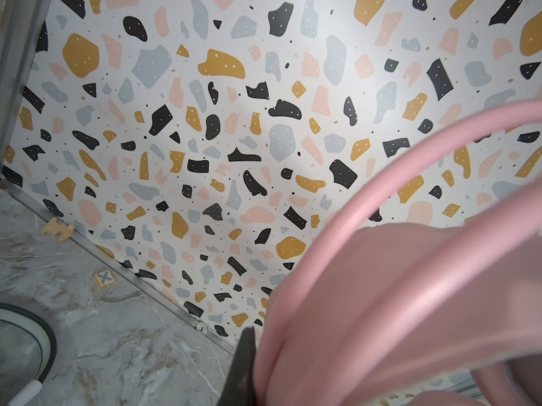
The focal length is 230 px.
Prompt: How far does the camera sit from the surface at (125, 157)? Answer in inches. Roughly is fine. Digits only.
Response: 18

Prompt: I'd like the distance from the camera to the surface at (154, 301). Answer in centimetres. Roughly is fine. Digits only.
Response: 55

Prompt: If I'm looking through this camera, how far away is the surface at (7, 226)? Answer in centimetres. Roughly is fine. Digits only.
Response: 43

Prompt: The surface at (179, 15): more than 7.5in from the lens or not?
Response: Yes

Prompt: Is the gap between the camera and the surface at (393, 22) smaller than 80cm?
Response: Yes

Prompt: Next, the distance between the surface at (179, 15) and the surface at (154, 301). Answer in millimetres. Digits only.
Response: 549

